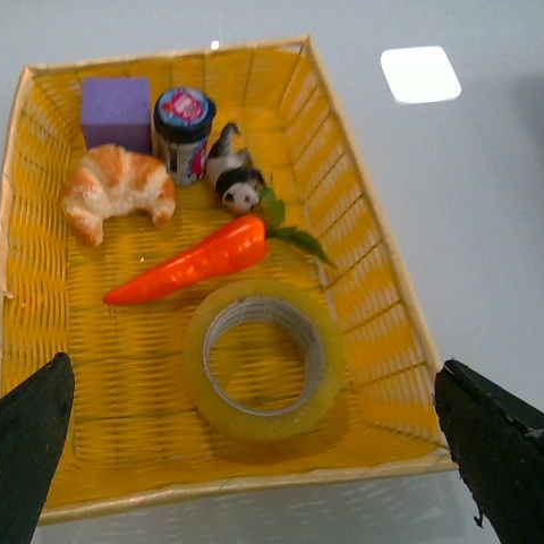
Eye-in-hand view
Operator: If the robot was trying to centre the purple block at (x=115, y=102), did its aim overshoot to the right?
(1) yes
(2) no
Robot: 1
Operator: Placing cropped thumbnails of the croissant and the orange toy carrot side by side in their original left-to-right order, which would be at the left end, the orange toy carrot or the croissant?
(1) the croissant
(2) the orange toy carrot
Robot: 1
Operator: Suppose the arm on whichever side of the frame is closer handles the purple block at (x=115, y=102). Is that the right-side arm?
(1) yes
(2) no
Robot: 2
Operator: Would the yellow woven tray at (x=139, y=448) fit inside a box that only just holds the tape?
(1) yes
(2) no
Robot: 2
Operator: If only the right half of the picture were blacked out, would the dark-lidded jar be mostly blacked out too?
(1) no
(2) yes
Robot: 1
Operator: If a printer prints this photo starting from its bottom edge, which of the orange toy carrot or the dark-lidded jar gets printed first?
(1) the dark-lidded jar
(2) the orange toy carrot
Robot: 2
